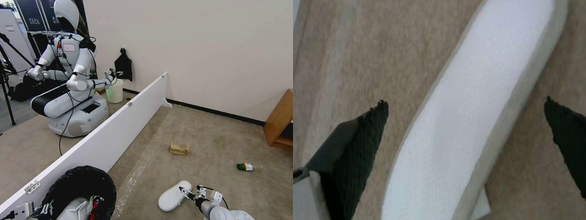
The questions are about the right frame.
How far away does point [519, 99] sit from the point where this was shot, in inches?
Around 5.2 inches.
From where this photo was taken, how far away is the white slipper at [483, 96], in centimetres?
Close to 14.5 centimetres.
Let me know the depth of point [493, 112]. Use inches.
That's 5.4 inches.
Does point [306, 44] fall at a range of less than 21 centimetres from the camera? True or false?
False
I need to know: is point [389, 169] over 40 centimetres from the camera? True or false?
False
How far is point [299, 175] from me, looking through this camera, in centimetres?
I'd say 7.4 centimetres.
